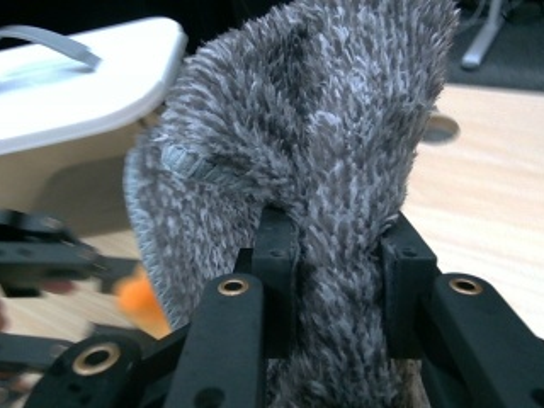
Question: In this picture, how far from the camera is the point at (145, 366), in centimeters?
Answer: Looks like 6.5 centimeters.

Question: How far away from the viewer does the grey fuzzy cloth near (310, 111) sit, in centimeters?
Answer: 8.9 centimeters from the camera.

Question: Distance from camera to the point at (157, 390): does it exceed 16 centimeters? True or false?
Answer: False

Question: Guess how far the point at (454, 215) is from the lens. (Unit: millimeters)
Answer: Roughly 294 millimeters.

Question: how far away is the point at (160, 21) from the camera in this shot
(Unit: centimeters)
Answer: 35.7 centimeters.

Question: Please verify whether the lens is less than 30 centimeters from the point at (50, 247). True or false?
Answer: True

